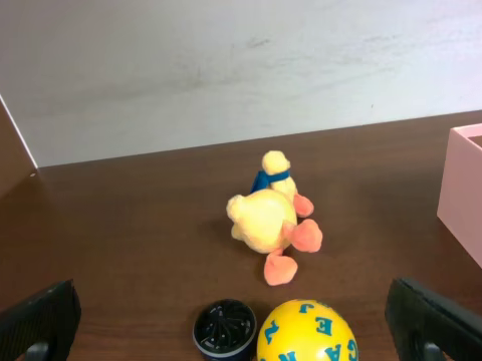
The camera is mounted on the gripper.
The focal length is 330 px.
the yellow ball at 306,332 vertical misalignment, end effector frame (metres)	down: 0.107
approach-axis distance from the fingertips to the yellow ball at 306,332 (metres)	0.074
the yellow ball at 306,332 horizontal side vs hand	right
